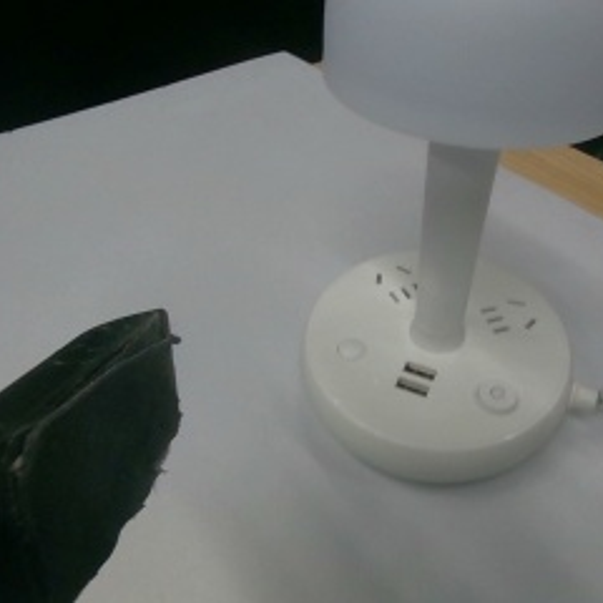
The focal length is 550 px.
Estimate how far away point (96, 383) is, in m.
0.066
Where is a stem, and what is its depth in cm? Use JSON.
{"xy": [453, 237], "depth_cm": 18.7}
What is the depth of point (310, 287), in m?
0.296
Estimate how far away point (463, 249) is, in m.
0.192
